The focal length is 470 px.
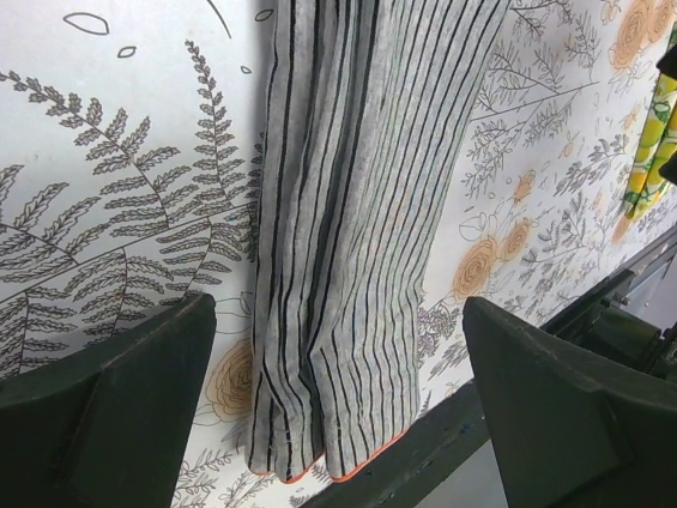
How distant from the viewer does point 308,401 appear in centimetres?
17.4

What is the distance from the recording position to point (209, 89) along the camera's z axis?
0.400 feet

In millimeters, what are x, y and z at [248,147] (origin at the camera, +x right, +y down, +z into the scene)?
(-26, -31, 138)

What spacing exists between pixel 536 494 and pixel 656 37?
32.8cm

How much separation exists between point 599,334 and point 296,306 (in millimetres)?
427

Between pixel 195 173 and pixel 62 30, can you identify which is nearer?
pixel 62 30

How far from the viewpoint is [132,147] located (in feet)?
0.379

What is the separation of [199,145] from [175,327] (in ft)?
0.160

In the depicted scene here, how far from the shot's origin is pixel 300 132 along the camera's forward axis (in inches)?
5.24

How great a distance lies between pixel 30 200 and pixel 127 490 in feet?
0.218

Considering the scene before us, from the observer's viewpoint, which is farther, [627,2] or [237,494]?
[627,2]

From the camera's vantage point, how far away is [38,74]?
0.097m

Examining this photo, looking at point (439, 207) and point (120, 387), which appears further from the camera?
point (439, 207)

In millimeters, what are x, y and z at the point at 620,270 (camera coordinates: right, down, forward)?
(312, 18, 515)

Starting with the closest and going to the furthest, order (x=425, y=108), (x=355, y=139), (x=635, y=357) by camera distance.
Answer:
(x=355, y=139), (x=425, y=108), (x=635, y=357)

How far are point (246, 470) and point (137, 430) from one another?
0.126m

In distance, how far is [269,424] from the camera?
17.8 cm

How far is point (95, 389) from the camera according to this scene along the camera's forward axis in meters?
0.080

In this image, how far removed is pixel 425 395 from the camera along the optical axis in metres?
0.303

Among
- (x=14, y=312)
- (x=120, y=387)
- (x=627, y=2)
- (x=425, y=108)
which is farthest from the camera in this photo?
(x=627, y=2)

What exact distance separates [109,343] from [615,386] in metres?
0.098

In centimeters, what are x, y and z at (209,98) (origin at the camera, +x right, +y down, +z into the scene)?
(-3.4, -4.1, 12.3)

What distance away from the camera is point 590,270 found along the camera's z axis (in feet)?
1.423
